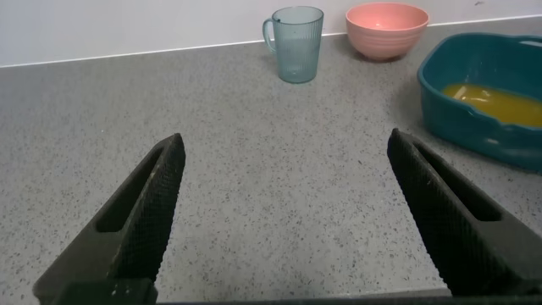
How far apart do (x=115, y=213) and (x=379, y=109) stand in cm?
41.9

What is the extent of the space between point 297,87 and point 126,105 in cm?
31.0

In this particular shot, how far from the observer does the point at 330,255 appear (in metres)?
0.27

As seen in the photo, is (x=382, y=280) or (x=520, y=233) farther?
(x=382, y=280)

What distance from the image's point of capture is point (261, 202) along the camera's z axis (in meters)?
0.32

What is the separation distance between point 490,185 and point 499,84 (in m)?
0.20

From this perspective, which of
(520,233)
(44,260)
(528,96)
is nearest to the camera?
(520,233)

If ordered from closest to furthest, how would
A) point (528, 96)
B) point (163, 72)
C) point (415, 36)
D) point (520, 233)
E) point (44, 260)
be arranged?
point (520, 233) < point (44, 260) < point (528, 96) < point (415, 36) < point (163, 72)

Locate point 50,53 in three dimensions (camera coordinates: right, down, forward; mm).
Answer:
(-516, -234, 649)

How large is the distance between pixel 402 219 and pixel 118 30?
26.77 inches

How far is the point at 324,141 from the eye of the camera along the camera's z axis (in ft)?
1.26

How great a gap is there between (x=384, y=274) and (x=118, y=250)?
25.0 cm

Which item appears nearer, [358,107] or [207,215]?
[207,215]

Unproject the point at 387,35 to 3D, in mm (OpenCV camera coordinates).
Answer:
(207, -198, 462)

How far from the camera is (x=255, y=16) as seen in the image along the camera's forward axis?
23.93 inches

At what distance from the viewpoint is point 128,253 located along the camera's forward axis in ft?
0.23

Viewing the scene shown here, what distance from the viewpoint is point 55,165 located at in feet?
1.29

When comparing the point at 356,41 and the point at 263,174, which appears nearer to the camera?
the point at 263,174

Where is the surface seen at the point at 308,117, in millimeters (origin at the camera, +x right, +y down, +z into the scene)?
(67, -53, 426)

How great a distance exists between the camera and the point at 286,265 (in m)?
0.26

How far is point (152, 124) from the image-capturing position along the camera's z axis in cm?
44.4

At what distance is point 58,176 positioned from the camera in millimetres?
377

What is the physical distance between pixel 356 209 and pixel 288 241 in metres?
0.08
